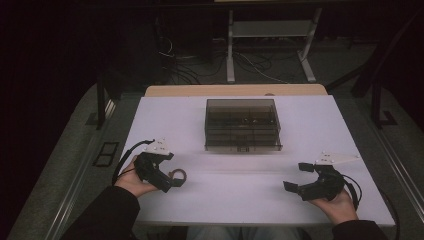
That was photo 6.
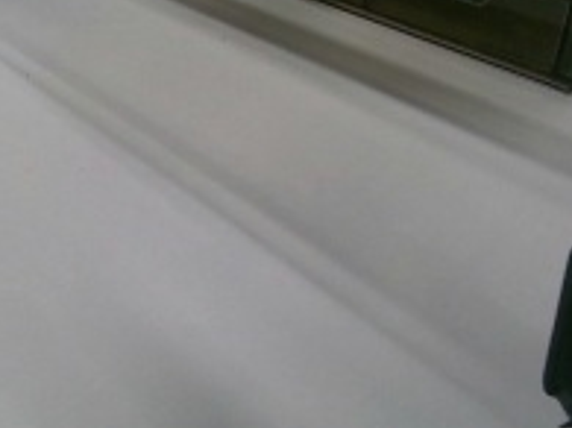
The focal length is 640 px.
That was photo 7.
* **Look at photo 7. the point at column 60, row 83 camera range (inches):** 10
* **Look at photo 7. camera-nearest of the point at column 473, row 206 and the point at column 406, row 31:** point at column 473, row 206
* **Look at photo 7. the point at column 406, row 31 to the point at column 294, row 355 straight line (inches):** 5
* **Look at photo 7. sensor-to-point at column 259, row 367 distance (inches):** 7
